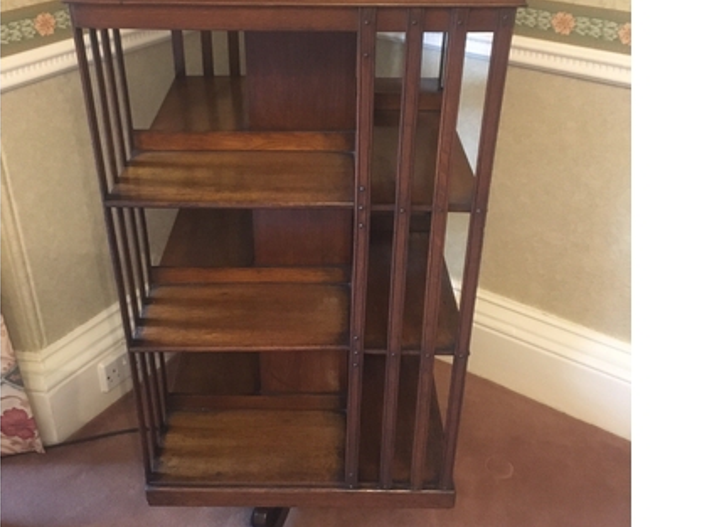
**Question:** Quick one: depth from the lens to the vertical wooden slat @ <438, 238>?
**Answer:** 2156 millimeters

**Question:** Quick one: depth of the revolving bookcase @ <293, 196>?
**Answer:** 2145 millimeters

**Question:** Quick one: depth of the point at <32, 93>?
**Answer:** 2519 millimeters

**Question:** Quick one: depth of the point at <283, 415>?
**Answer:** 2535 millimeters

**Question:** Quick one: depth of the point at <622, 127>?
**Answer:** 2561 millimeters

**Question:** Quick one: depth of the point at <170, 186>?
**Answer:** 2169 millimeters

